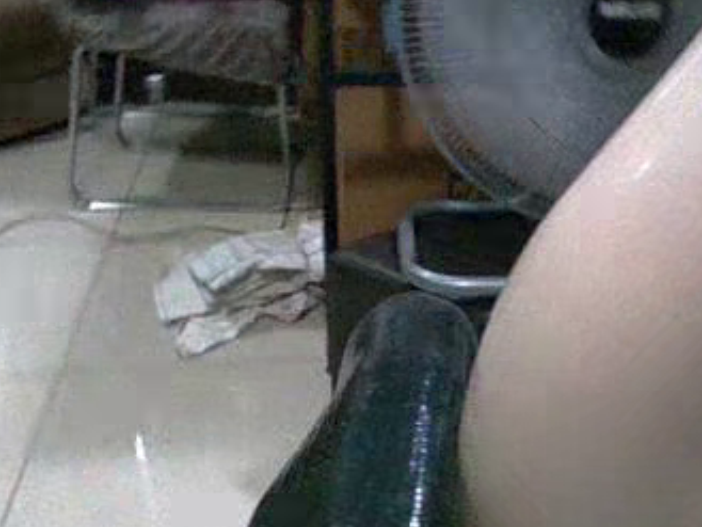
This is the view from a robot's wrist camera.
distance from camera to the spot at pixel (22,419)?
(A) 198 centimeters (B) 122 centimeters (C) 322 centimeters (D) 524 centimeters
(B)

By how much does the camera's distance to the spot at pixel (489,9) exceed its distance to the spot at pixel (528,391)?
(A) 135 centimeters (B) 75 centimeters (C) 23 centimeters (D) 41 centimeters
(B)

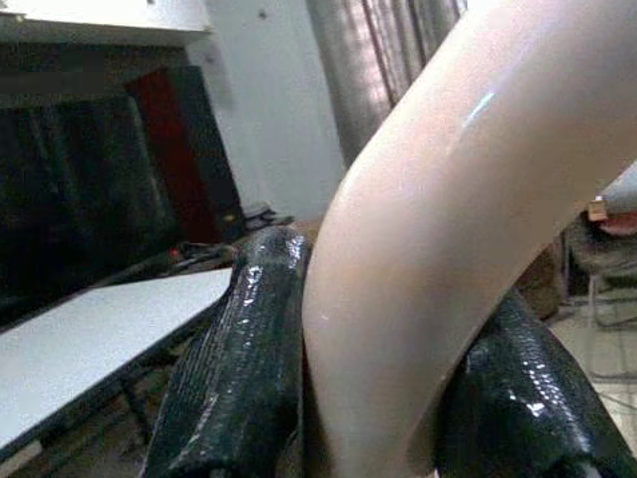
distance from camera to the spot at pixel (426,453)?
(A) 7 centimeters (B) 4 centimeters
(A)

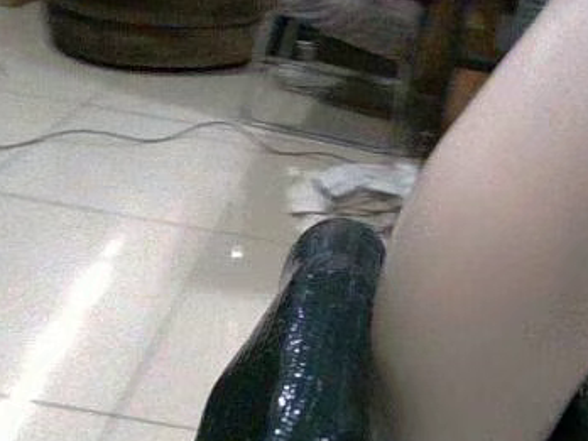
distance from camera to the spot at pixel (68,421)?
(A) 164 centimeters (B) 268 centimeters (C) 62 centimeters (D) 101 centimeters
(D)

